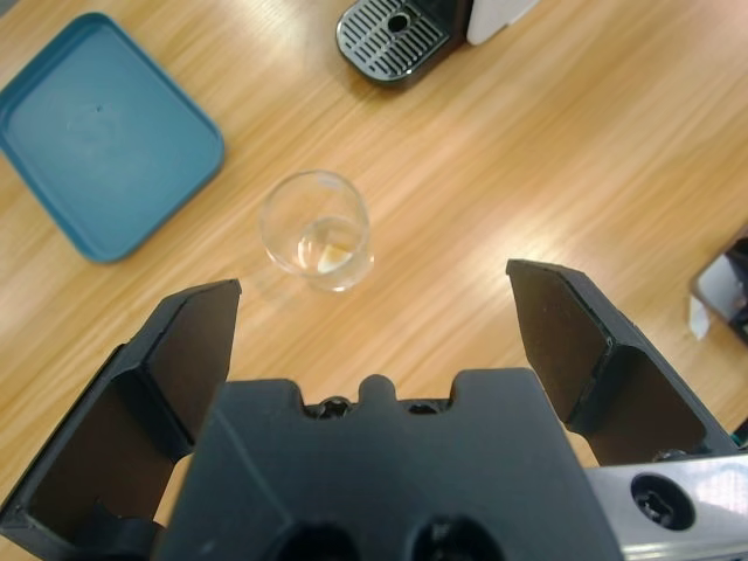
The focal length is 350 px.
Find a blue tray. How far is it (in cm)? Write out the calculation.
Position in the image: (99, 133)
Edge pixels: (39, 199), (166, 74)
Apparent size = √((166 − 39)² + (199 − 74)²) = 178 px
Actual size ≈ 16.9 cm
Distance from the camera = focal length × actual size / apparent size = 350 × 16.9 / 178 = 33.2 cm
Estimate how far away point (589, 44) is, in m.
0.308
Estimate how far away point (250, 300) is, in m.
0.306
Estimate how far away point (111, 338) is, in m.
0.309
